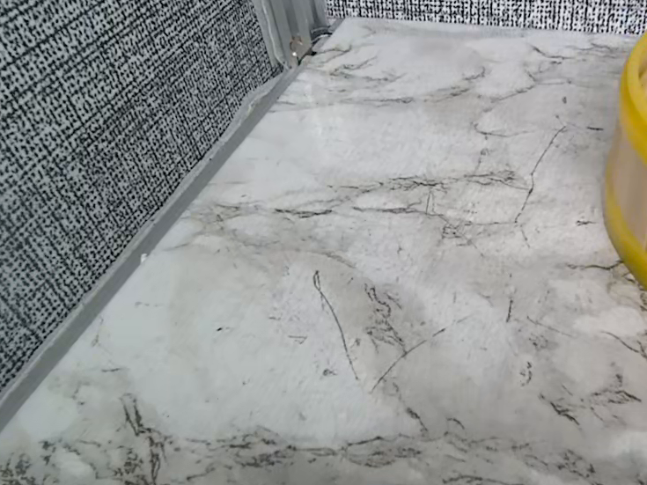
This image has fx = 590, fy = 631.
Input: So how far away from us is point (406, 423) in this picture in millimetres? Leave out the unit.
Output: 215
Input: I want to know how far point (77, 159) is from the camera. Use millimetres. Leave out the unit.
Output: 367
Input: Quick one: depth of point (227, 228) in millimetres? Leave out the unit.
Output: 314
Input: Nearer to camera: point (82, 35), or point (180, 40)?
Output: point (82, 35)
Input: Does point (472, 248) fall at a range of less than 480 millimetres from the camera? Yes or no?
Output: yes
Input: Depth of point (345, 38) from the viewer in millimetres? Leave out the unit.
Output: 436
